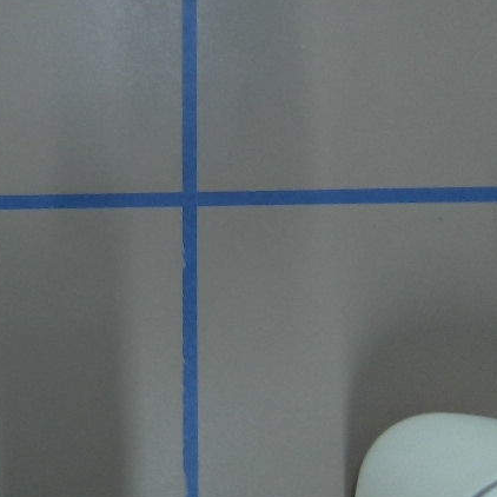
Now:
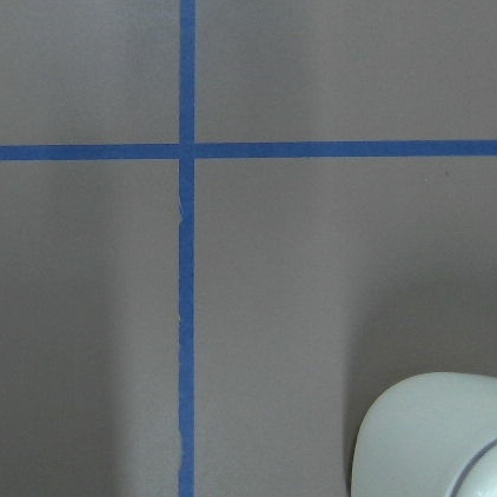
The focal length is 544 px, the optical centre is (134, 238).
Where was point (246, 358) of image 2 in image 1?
[250, 399]
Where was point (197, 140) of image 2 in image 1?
[199, 189]
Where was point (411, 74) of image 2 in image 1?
[402, 126]
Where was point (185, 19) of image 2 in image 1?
[187, 75]
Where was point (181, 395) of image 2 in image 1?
[187, 436]
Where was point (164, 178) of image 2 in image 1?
[168, 225]
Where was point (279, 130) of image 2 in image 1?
[278, 179]
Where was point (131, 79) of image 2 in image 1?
[136, 131]
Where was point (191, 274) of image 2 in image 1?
[195, 318]
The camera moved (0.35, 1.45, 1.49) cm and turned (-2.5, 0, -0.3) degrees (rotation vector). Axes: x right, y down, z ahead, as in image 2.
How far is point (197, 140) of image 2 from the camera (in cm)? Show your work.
In image 1: (199, 189)
Lens distortion: small
Without the rotation = (199, 189) rotated by (2.5, 0, 0.3) degrees = (200, 165)
Disparity in y = 165 − 140 = 25 px
Pixels from centre = 165 − 238 = -73 px
Depth = (focal length × move down − pixels from centre × move ahead) / disparity = (544 × 1.45 − (-73) × 1.49) / 25 = (788.8 − (-108.77)) / 25 = 897.57 / 25 = 35.9 cm
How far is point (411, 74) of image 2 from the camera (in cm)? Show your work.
In image 1: (402, 126)
Lens distortion: small
Without the rotation = (402, 126) rotated by (2.5, 0, 0.3) degrees = (405, 102)
Disparity in y = 102 − 74 = 28 px
Pixels from centre = 102 − 238 = -136 px
Depth = (focal length × move down − pixels from centre × move ahead) / disparity = (544 × 1.45 − (-136) × 1.49) / 28 = (788.8 − (-202.64)) / 28 = 991.44 / 28 = 35.4 cm
